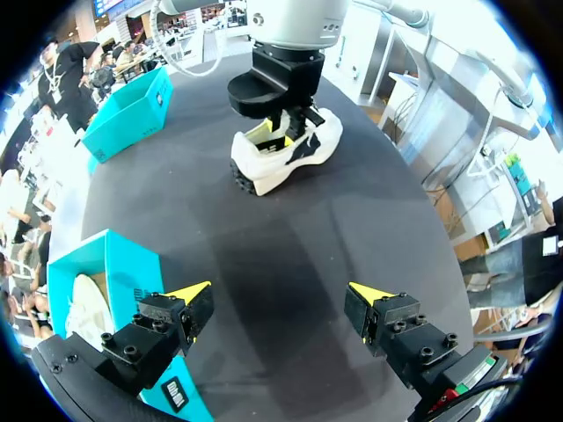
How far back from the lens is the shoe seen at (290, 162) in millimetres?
342 millimeters
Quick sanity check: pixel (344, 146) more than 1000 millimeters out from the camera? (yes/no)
no
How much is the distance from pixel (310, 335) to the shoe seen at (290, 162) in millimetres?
311 millimeters
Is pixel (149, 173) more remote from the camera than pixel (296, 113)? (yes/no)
yes
